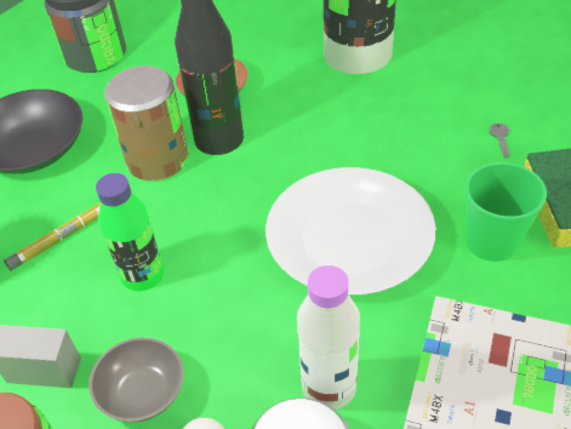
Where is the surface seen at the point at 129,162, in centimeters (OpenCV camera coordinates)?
(-17.7, -5.8, 81.9)

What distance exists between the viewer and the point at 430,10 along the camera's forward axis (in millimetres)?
1024

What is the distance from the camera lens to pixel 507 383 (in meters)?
0.623

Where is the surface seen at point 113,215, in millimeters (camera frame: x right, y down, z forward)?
(-156, 0, 652)

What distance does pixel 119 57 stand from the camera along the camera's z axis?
0.980m

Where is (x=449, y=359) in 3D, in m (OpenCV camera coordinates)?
(0.144, 0.128, 0.641)

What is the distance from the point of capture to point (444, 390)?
0.621 metres

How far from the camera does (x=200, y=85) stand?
2.564 ft

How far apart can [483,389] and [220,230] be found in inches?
12.39

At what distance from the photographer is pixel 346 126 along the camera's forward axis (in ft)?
2.873

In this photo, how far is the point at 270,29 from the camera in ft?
3.337

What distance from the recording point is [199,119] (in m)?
0.820

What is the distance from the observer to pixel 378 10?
88.0cm
